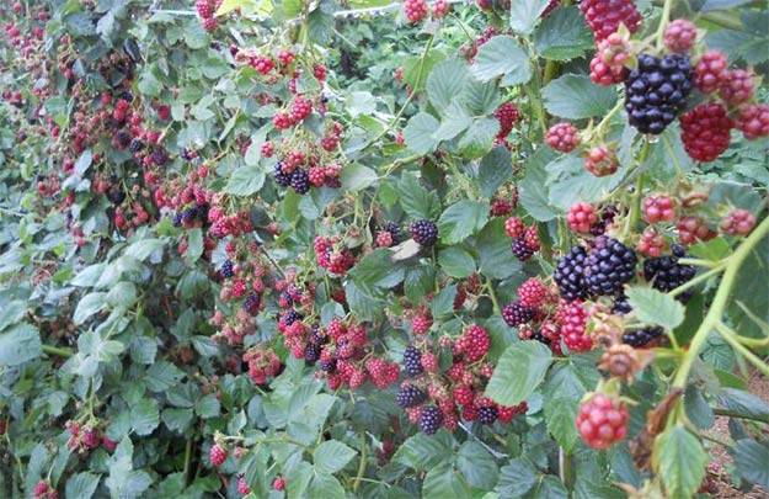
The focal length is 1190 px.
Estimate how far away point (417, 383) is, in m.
0.623
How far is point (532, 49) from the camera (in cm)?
52.6
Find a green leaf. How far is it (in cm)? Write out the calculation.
Position in the image: (577, 97)
Endpoints: (543, 95), (615, 100)
Size in the image = √((615 - 543)² + (100 - 95)²) = 72 px
Physical size ≈ 3.1 cm
Depth = focal length · physical size / size in the image = 1190 · 3.1 / 72 = 51.2 cm
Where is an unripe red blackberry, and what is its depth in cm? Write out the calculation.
Position in the image: (705, 131)
Endpoints: (699, 160), (711, 102)
Size in the image = √((711 - 699)² + (160 - 102)²) = 59 px
Physical size ≈ 2.0 cm
Depth = focal length · physical size / size in the image = 1190 · 2.0 / 59 = 40.3 cm
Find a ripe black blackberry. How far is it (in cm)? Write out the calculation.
Position in the image: (657, 91)
Endpoints: (639, 131), (677, 54)
Size in the image = √((677 - 639)² + (131 - 54)²) = 86 px
Physical size ≈ 2.7 cm
Depth = focal length · physical size / size in the image = 1190 · 2.7 / 86 = 37.4 cm
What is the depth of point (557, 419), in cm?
49.9
